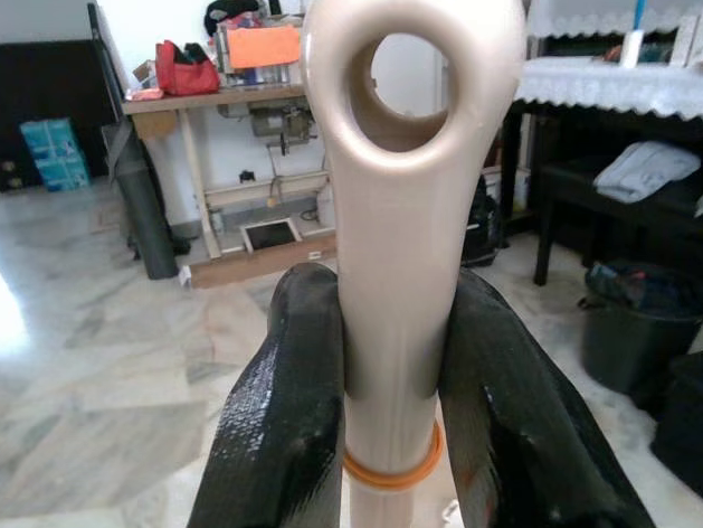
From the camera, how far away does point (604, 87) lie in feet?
4.44

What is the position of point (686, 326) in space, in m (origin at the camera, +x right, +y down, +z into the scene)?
(0.782, 0.145, 1.054)

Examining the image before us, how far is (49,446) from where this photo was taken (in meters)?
1.18

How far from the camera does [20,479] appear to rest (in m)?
1.10

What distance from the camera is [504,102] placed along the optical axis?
6.2cm

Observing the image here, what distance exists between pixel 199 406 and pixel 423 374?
132.9 centimetres

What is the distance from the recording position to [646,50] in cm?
140.5

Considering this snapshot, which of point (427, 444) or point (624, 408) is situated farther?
point (624, 408)

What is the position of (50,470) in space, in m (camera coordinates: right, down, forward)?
(-0.732, 0.503, 1.119)

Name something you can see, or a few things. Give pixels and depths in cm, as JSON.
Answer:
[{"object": "close broom handle", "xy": [402, 220], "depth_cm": 6.6}]

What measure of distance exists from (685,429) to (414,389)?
1.15 m

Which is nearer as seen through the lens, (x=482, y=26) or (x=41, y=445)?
(x=482, y=26)

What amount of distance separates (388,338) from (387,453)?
0.113 ft

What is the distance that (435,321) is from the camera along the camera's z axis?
3.05 inches

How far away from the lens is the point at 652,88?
1.24 meters

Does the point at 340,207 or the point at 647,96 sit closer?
the point at 340,207

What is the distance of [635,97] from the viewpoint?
1279 mm

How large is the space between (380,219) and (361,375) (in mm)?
33
